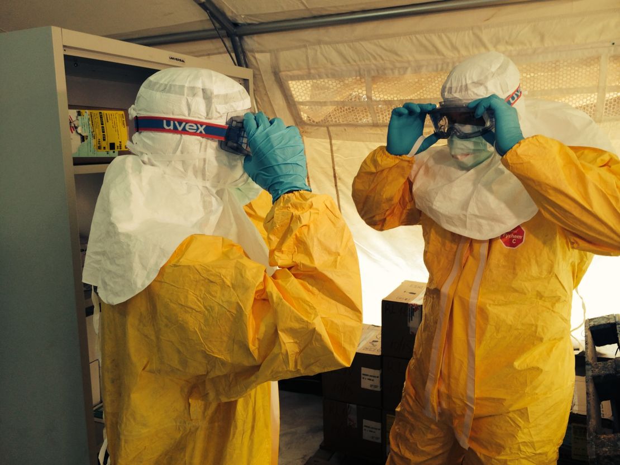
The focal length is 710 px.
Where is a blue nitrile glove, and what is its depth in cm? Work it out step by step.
Position in the image: (275, 155)
Edge pixels: (256, 113), (291, 191)
Size in pixels = sqrt((291 - 256)^2 + (191 - 113)^2) = 85 px
True size ≈ 18.3 cm
Depth = focal length * true size / size in pixels = 710 * 18.3 / 85 = 152.9 cm
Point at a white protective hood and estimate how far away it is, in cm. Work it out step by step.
Position in the image: (170, 187)
Edge pixels: (114, 302), (224, 76)
Size in pixels = sqrt((224 - 114)^2 + (302 - 76)^2) = 251 px
True size ≈ 52.9 cm
Depth = focal length * true size / size in pixels = 710 * 52.9 / 251 = 149.6 cm
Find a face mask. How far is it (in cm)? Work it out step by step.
Position in the image: (469, 151)
Edge pixels: (448, 148), (494, 153)
Size in pixels = sqrt((494 - 448)^2 + (153 - 148)^2) = 46 px
True size ≈ 11.8 cm
Depth = focal length * true size / size in pixels = 710 * 11.8 / 46 = 182.1 cm
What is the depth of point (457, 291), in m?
1.801
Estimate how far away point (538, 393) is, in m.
1.709
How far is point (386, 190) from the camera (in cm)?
196.5
